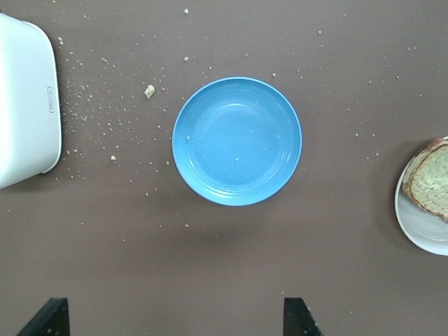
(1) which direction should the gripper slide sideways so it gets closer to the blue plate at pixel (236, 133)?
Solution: right
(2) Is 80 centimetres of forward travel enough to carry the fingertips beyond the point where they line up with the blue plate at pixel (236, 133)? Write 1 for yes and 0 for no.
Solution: 1
